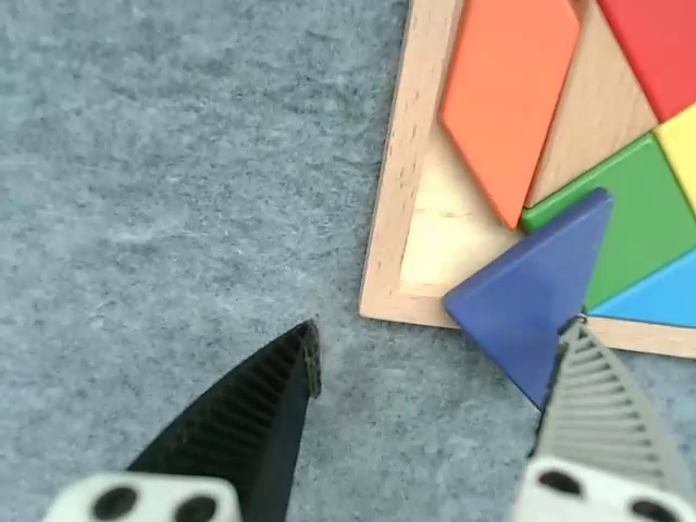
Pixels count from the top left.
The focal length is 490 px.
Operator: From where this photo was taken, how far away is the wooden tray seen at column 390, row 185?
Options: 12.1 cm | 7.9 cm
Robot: 12.1 cm
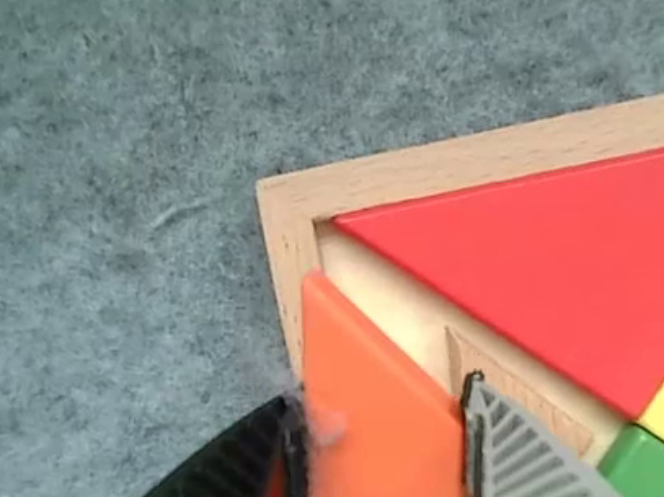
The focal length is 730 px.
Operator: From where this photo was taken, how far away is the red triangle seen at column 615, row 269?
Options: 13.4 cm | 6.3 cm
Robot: 13.4 cm
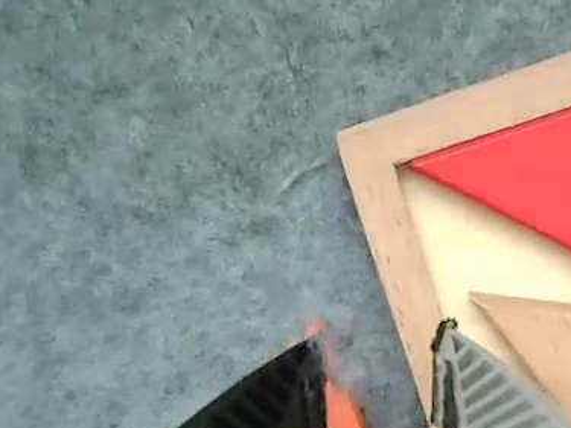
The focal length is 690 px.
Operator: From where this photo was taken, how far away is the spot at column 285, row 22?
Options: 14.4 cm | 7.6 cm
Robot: 14.4 cm
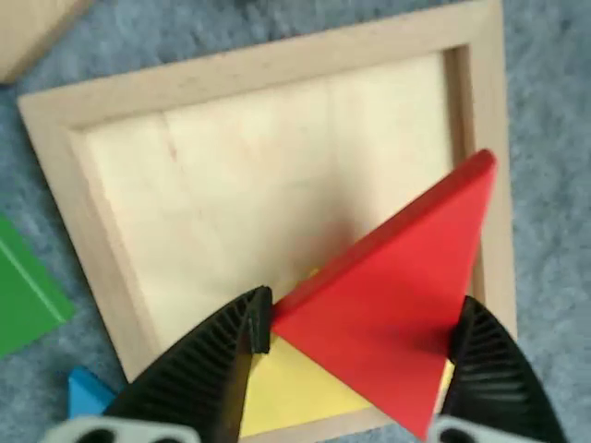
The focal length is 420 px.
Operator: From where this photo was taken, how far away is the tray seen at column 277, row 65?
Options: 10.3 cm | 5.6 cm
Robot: 10.3 cm
